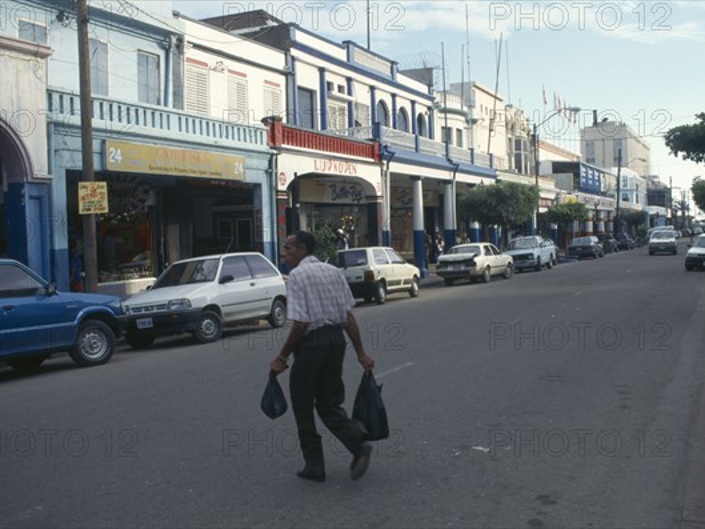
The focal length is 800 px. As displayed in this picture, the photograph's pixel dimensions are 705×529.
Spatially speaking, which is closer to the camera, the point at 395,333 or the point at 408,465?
the point at 408,465

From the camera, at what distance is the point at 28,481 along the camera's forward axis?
244 inches

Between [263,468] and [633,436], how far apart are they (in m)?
3.28

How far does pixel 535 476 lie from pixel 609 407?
8.51 feet

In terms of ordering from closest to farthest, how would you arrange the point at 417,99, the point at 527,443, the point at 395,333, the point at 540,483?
1. the point at 540,483
2. the point at 527,443
3. the point at 395,333
4. the point at 417,99

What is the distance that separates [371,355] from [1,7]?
1169cm

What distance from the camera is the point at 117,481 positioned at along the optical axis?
6.07 m

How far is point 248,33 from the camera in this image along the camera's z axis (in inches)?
1104

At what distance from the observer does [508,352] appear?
12.0 metres

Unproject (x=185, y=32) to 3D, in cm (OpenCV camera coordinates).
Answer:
(-463, -645, 2225)

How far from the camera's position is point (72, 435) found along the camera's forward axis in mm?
7659

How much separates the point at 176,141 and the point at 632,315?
11606 millimetres

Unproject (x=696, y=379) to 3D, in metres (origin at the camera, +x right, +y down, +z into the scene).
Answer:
(4.15, 1.38, 9.66)

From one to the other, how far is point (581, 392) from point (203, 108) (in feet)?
55.5

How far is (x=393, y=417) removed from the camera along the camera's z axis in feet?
25.9

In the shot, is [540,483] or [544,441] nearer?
[540,483]

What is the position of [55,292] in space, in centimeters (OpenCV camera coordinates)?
(-440, 41, 1186)

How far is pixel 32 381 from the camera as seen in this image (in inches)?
446

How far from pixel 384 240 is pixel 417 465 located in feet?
81.9

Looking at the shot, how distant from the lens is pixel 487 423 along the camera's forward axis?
762 cm

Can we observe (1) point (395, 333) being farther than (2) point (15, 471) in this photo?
Yes

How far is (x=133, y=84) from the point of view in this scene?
817 inches

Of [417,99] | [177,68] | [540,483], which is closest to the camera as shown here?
[540,483]
